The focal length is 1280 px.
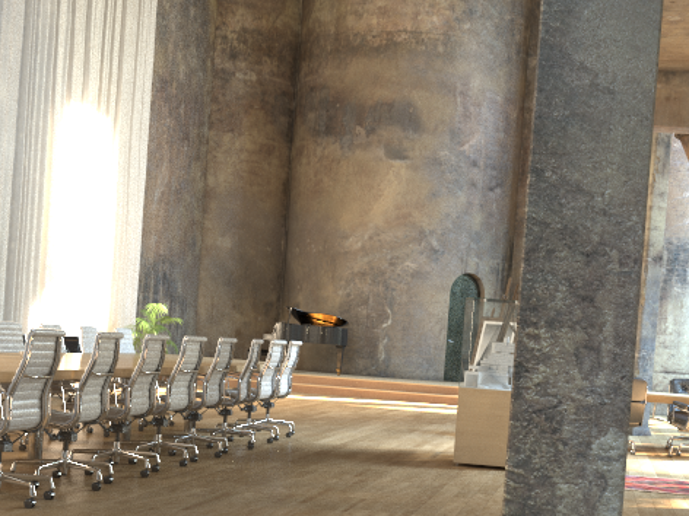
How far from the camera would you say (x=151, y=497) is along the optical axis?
803 cm

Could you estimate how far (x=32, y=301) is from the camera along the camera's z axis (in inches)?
753

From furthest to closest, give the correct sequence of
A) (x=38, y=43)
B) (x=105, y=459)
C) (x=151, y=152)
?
(x=151, y=152) > (x=38, y=43) > (x=105, y=459)

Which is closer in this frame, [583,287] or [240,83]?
[583,287]

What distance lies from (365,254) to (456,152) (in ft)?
9.18

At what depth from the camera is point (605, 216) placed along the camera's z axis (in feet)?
15.7

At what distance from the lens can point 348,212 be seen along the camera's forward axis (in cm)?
2673

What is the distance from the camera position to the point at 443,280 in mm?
26434

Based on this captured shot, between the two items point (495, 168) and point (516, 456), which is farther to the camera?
point (495, 168)

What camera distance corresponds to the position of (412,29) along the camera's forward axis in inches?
1049

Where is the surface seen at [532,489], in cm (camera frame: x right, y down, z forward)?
(71, 87, 475)

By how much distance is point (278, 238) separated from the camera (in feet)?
93.4

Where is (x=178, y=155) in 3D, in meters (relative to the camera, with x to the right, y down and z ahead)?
(-3.25, -1.99, 25.75)

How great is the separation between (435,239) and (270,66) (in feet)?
17.7

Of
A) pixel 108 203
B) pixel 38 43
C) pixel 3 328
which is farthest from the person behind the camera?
pixel 108 203

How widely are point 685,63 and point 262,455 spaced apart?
209 inches

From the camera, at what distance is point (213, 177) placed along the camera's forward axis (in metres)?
27.5

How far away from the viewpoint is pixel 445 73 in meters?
26.6

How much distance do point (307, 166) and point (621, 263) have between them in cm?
2308

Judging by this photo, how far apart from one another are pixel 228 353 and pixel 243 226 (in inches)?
659

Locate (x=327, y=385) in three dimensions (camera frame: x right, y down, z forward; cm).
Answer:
(-32, 242, 2420)

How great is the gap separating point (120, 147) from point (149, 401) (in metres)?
13.3

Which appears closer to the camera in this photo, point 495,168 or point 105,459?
point 105,459
